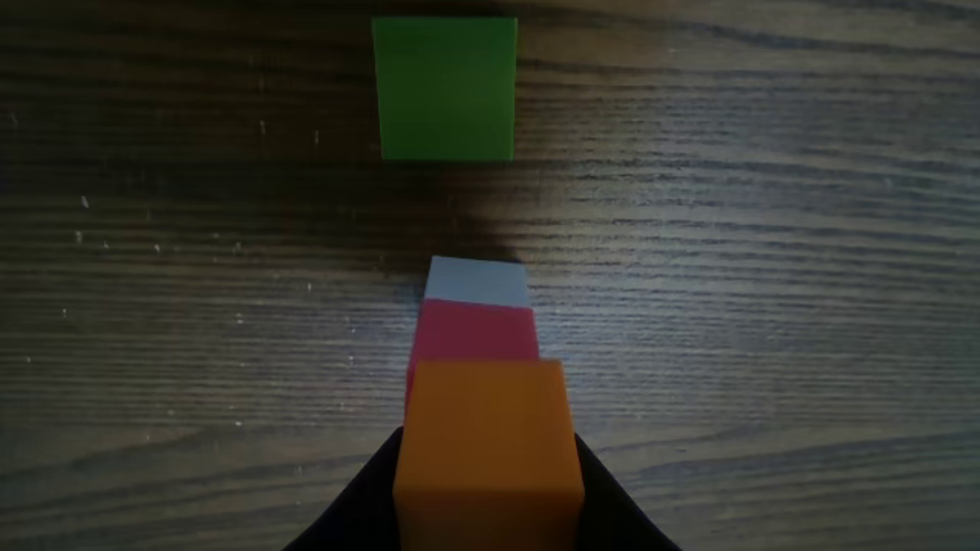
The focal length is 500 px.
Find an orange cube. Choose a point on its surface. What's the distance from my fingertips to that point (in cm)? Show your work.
Where the fingertips would meet: pixel (481, 459), depth ~ 9.7 cm
Orange cube: pixel (487, 476), depth ~ 7.2 cm
Forward = object depth - fingertip depth = 7.2 - 9.7 = -2.5 cm
Right of the fingertips ~ 0.1 cm
Down from the fingertips ~ -0.7 cm
Total distance = sqrt(forward**2 + right**2 + down**2) = sqrt((-2.5)**2 + 0.1**2 + (-0.7)**2) = 2.6 cm
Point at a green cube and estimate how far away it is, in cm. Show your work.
Position in the image: (444, 55)
Edges: (378, 88), (513, 88)
Size in the image = 513 - 378 = 135 px
Actual size ~ 2.5 cm
Depth = focal length * actual size / size in the image = 500 * 2.5 / 135 = 9.3 cm
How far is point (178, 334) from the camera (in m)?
0.15
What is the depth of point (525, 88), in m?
0.12
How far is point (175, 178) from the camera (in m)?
0.13
